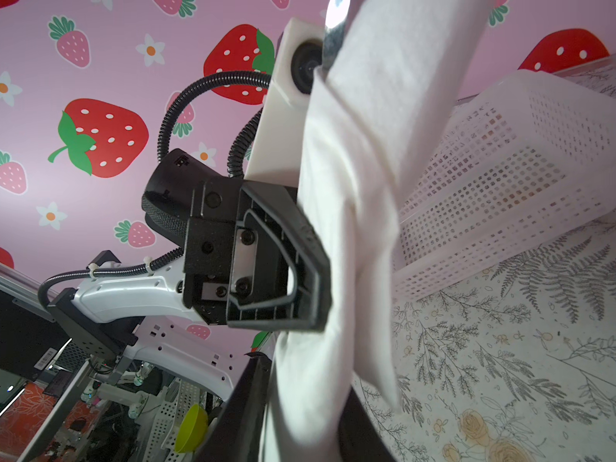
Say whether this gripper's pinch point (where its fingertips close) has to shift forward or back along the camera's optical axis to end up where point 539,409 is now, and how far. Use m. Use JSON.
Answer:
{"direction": "forward", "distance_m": 0.180}

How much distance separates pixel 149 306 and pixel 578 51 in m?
0.777

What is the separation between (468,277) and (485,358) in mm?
113

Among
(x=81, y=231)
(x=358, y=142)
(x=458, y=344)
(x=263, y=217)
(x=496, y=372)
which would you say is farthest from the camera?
(x=81, y=231)

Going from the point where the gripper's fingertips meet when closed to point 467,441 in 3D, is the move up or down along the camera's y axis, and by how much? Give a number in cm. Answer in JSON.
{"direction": "down", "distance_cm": 17.0}

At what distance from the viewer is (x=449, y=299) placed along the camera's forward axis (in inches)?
16.26

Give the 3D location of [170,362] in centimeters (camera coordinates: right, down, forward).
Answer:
(-21.3, 19.0, 39.1)

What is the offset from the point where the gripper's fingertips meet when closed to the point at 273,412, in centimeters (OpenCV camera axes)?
(-0.3, -0.2, -2.3)

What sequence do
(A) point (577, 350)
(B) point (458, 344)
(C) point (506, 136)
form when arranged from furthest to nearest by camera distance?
(C) point (506, 136), (B) point (458, 344), (A) point (577, 350)

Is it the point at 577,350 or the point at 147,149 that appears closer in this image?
the point at 577,350

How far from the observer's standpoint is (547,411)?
0.270 metres

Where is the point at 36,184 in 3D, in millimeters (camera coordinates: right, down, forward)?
(-634, -101, 564)

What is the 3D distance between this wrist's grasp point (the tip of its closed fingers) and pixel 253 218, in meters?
0.059

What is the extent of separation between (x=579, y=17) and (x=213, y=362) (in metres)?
0.793

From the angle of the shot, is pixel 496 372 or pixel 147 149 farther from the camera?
pixel 147 149

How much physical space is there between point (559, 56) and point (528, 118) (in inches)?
7.13

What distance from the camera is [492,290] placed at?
1.220 ft

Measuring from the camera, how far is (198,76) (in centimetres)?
60.6

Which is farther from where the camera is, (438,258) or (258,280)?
(438,258)

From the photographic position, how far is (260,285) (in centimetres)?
11.7

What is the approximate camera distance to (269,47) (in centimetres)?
63.6

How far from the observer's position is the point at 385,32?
5.8 cm

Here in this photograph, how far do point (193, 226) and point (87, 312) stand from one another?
30.4 centimetres

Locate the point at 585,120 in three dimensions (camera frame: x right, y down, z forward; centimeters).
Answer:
(31.3, -11.7, 31.0)

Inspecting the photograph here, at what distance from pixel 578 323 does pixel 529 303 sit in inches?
1.82

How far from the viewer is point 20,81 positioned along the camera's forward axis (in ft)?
1.694

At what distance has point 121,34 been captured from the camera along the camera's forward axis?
548mm
